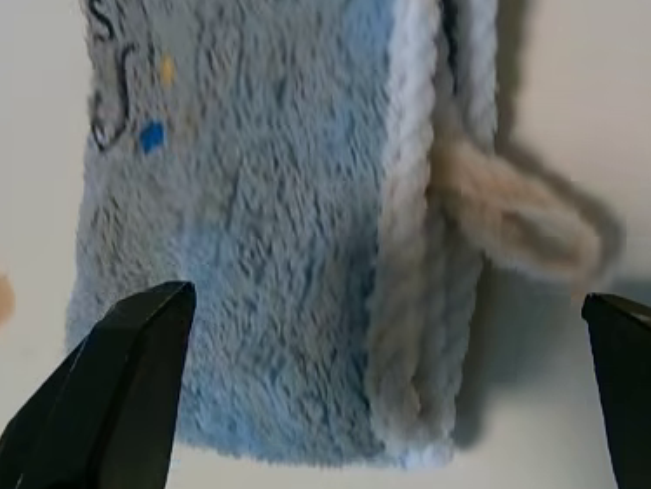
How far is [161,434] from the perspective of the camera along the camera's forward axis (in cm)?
10.2

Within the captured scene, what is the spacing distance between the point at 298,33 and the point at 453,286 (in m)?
0.061

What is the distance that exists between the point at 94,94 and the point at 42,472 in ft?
0.461

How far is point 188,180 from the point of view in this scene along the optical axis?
0.544 feet

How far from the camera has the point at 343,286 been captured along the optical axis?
13.6cm

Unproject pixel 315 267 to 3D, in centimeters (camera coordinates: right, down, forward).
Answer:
(-0.2, 0.5, 14.0)

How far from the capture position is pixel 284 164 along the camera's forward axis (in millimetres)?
146

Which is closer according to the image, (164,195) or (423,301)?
(423,301)

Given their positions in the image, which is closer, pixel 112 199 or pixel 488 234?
pixel 488 234

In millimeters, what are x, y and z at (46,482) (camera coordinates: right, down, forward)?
(-30, 26, 73)

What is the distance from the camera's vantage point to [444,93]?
12.5 centimetres

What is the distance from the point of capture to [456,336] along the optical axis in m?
0.129

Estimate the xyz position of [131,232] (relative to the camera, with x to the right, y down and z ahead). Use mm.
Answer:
(-51, -3, 181)

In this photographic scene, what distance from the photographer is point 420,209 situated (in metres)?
0.124

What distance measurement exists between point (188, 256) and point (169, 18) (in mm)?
60

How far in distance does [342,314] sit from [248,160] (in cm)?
4.2

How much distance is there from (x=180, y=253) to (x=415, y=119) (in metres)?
0.072

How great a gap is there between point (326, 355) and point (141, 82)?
0.297 ft

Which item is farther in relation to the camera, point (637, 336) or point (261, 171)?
point (261, 171)

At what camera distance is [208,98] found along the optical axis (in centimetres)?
16.2

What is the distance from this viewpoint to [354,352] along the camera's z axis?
0.440 feet
